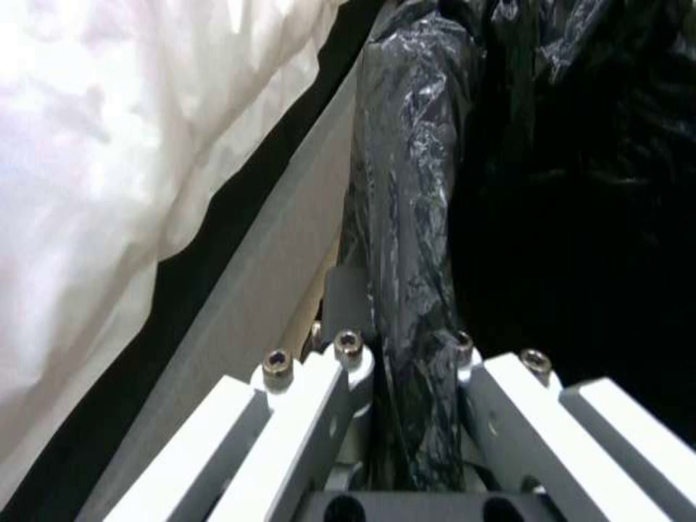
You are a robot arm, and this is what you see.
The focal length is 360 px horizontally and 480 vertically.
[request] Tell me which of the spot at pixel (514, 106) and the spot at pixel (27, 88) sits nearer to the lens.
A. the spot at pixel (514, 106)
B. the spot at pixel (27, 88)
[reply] A. the spot at pixel (514, 106)
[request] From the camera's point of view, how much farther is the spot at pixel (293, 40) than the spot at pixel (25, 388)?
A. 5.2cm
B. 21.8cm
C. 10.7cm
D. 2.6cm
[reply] B. 21.8cm
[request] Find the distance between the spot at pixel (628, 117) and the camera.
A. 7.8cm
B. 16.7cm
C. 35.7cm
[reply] B. 16.7cm
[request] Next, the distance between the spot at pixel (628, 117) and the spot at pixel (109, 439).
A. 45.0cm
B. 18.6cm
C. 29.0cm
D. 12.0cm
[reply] A. 45.0cm
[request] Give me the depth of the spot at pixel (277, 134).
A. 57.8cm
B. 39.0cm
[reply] A. 57.8cm
